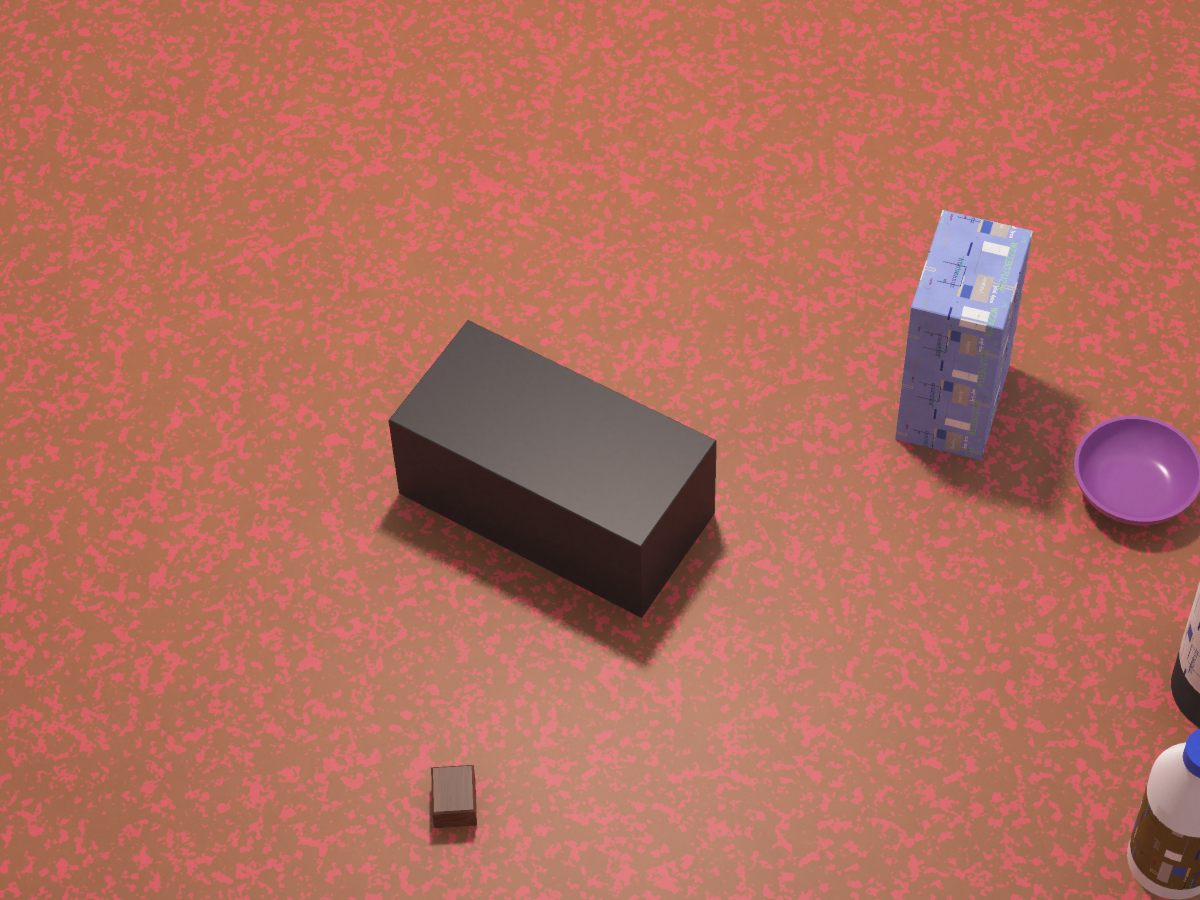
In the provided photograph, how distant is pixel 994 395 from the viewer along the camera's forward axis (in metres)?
2.009

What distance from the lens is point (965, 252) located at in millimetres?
1957

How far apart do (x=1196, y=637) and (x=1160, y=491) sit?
196mm

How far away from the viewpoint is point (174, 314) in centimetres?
214.4

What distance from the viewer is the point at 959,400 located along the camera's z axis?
2.000m

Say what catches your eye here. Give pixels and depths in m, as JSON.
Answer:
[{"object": "block", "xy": [453, 796], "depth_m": 1.879}, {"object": "bowl", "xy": [1137, 470], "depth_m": 2.040}]

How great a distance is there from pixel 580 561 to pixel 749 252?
334mm

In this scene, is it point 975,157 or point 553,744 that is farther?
point 975,157

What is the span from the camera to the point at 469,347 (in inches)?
78.79

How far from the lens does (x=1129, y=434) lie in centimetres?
204.5

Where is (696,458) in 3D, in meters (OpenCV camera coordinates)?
(0.068, 0.006, 1.943)

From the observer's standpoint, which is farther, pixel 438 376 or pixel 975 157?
pixel 975 157

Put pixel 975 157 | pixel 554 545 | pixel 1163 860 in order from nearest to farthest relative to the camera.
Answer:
1. pixel 1163 860
2. pixel 554 545
3. pixel 975 157

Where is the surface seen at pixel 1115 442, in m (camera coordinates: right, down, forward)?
(0.381, -0.006, 2.046)

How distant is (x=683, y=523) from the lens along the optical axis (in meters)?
1.969

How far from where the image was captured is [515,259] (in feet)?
7.113

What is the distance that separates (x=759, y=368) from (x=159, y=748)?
535mm

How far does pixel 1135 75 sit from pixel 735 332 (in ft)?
1.382
